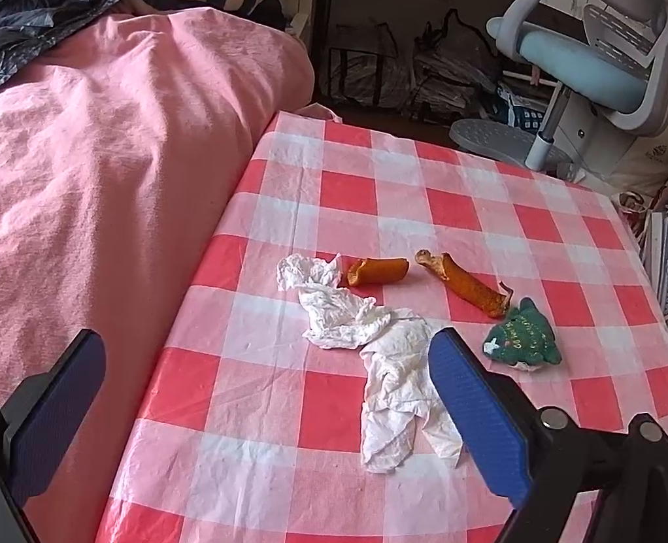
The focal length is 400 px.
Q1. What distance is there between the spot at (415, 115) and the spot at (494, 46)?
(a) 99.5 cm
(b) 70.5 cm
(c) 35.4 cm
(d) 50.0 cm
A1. d

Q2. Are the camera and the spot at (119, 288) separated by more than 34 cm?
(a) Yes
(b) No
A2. b

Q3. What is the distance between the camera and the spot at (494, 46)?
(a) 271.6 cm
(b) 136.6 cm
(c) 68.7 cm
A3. b

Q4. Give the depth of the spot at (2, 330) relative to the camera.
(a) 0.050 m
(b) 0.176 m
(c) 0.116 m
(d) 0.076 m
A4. b

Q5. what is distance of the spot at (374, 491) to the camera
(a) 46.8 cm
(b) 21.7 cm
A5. b

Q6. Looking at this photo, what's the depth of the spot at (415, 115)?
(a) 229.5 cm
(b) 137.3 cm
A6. b

